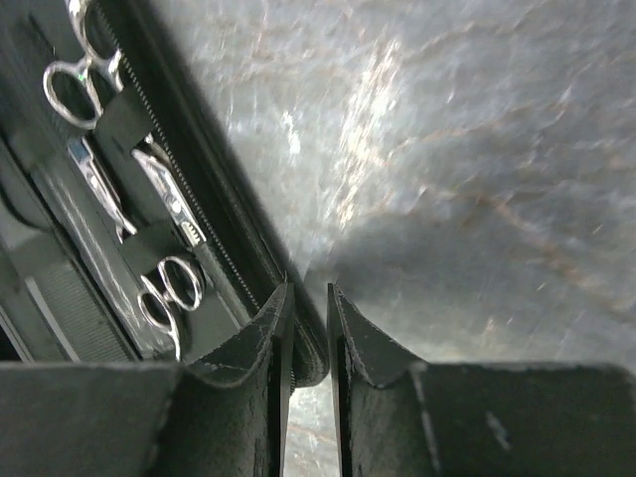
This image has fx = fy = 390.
measured depth of pixel (200, 235) (mm)	158
Distance (pixel (144, 339), pixel (310, 208)) (mm)	133
line length pixel (324, 83) to pixel (47, 208) (mm)	172
range offset pixel (310, 208) behind pixel (324, 83) (mm)	20
pixel (359, 268) depth from viewpoint (mm)	144
farthest of pixel (323, 15) and pixel (144, 339)	pixel (144, 339)
pixel (47, 208) depth value (mm)	207
line length pixel (359, 268) to pixel (323, 15) (mm)	84
